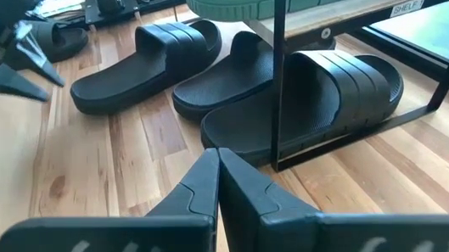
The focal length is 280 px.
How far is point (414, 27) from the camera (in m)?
0.41
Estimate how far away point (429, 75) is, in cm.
34.6
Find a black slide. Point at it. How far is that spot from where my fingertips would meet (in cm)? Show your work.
Where the fingertips would meet: pixel (220, 160), depth ≈ 10.9 cm
Black slide: pixel (177, 47), depth ≈ 40.2 cm
Forward = object depth - fingertip depth = 40.2 - 10.9 = 29.3 cm
Right of the fingertips ≈ -3.4 cm
Down from the fingertips ≈ -11.5 cm
Total distance = √(forward² + right² + down²) = √(29.3² + (-3.4)² + (-11.5)²) = 31.7 cm
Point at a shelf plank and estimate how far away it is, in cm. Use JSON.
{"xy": [308, 19], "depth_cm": 20.1}
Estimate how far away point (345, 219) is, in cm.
3.6
